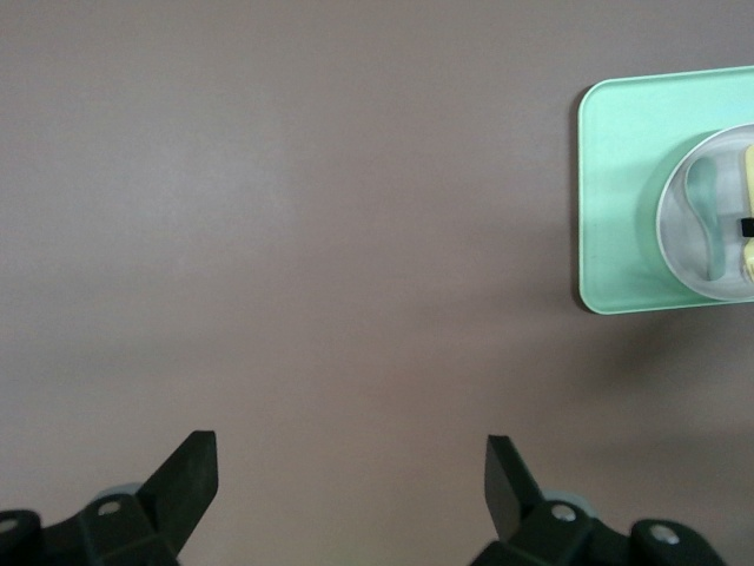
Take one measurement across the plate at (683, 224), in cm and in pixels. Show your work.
True size ≈ 17.8 cm
Edges: (705, 139), (705, 296)
Size in the image = 296 − 139 = 157 px
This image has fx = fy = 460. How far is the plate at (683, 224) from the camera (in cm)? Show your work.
Distance = focal length × true size / size in the image = 460 × 17.8 / 157 = 52.2 cm
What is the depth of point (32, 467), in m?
0.595
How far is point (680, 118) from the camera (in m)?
0.513
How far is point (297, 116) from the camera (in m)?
0.512
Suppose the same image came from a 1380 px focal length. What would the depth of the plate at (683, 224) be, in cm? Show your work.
Distance = focal length × true size / size in the image = 1380 × 17.8 / 157 = 156.5 cm
